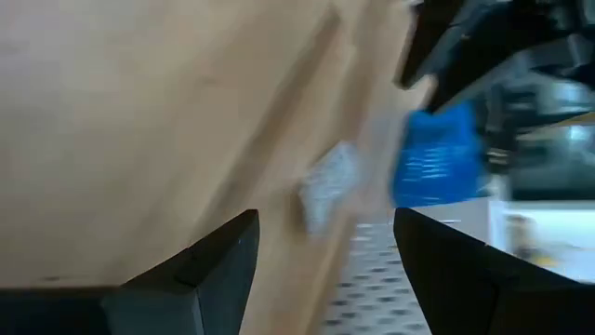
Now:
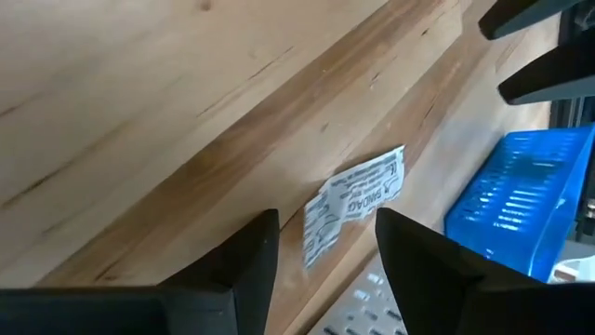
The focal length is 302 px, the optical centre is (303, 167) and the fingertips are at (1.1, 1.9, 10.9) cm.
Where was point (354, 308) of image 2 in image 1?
[362, 250]
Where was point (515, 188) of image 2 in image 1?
[427, 149]
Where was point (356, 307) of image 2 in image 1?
[363, 249]
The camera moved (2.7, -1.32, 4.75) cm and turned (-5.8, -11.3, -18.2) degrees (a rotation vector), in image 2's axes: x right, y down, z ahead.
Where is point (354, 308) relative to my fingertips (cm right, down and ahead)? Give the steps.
In image 1: (362, 250)
Lens distortion: small
Without the rotation = (362, 250) rotated by (5.8, 11.3, 18.2) degrees = (398, 246)
Shift in y = 246 - 308 = -62 px
Pixels from centre = 246 - 167 = 79 px
Depth = (focal length · move down - pixels from centre · move ahead) / shift = (302 · (-1.32) - 79 · 4.75) / (-62) = (-398.64 - 375.25) / (-62) = -773.89 / (-62) = 12.5 cm
Right of the camera = (x - centre x) · depth / focal length = (354 - 303) · 12.5 / 302 = 2.1 cm
Down from the camera = (y - centre y) · depth / focal length = (308 - 167) · 12.5 / 302 = 5.8 cm
Offset = (right, down, depth) - fingertips = (2.1, 5.8, 12.5) - (1.1, 1.9, 10.9) = (1.0, 3.9, 1.6) cm
Between the fingers? no
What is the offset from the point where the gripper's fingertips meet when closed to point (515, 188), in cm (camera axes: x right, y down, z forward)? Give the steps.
In image 1: (427, 149)
Lens distortion: small
Without the rotation = (427, 149) rotated by (5.8, 11.3, 18.2) degrees = (508, 169)
Shift in y = 169 - 188 = -19 px
Pixels from centre = 169 - 167 = 2 px
Depth = (focal length · move down - pixels from centre · move ahead) / shift = (302 · (-1.32) - 2 · 4.75) / (-19) = (-398.64 - 9.5) / (-19) = -408.14 / (-19) = 21.5 cm
Right of the camera ≈ 15.3 cm
Down from the camera ≈ 1.5 cm
Offset = (right, down, depth) - fingertips = (15.3, 1.5, 21.5) - (1.1, 1.9, 10.9) = (14.2, -0.4, 10.6) cm
Between the fingers? no
